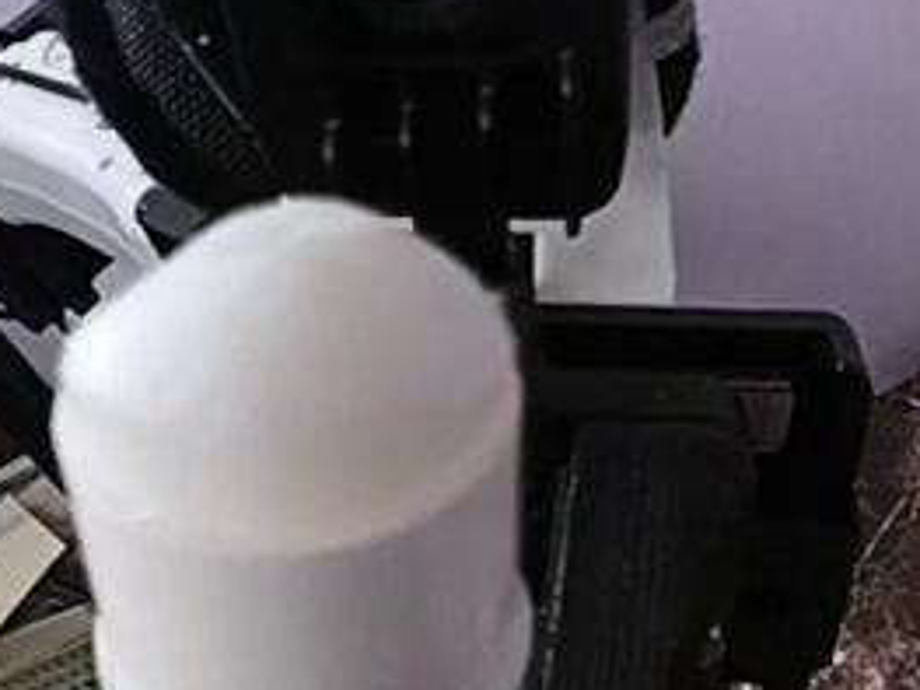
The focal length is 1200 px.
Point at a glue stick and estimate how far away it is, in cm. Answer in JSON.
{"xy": [292, 411], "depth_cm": 4.9}
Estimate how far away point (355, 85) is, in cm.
11.1
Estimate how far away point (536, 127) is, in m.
0.111
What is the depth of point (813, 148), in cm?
62.2
